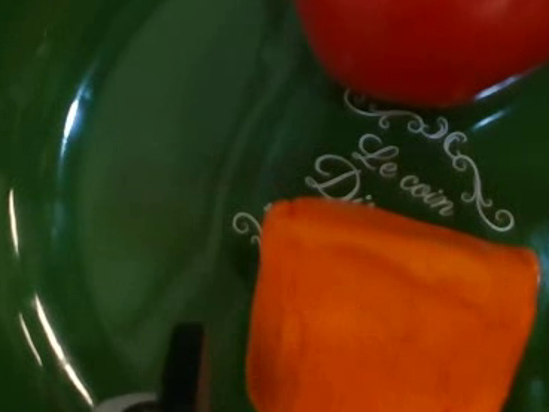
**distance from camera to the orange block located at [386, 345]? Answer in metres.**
0.176 m

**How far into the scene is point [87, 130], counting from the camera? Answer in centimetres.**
24.6 cm

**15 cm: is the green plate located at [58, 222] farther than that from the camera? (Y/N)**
Y

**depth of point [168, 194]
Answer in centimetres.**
24.3 cm

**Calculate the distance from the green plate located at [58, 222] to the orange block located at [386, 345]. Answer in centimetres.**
10.9 cm

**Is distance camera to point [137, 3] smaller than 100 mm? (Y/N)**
N

